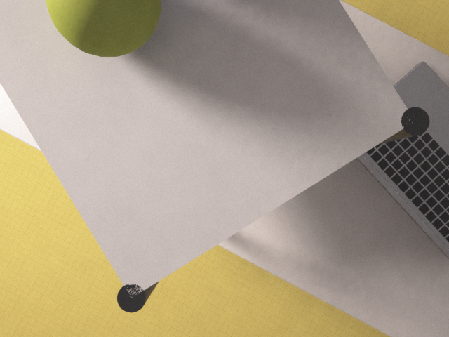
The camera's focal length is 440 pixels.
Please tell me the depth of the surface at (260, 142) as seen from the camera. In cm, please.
Approx. 26.3 cm.
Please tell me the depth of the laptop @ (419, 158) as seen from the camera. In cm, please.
Approx. 84.0 cm.
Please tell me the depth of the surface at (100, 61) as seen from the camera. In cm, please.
Approx. 26.4 cm.
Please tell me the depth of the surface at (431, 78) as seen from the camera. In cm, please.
Approx. 84.4 cm.
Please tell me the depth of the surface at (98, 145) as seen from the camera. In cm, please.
Approx. 26.3 cm.
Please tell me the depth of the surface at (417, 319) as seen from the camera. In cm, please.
Approx. 84.5 cm.
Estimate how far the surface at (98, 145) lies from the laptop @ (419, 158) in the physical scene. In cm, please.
Approx. 72.7 cm.
